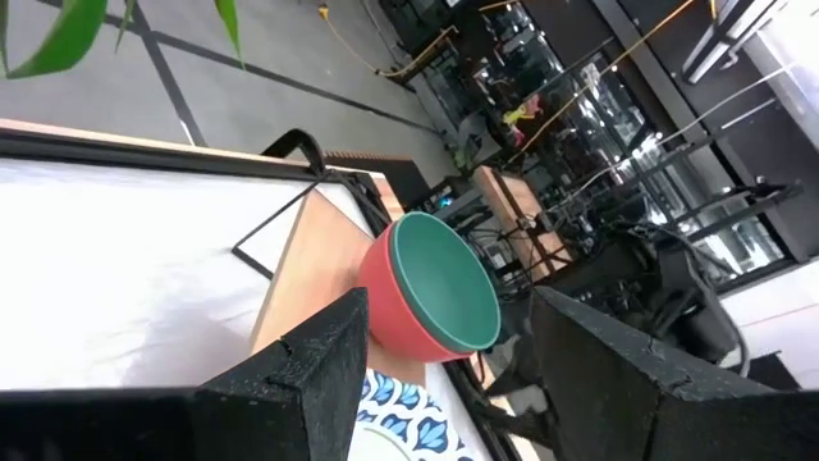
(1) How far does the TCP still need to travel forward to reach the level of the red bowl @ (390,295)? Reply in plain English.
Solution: Roughly 21.6 centimeters.
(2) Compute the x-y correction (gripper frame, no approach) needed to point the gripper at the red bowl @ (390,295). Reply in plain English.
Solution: Move the gripper 3.0 centimeters to the left and 11.2 centimeters down.
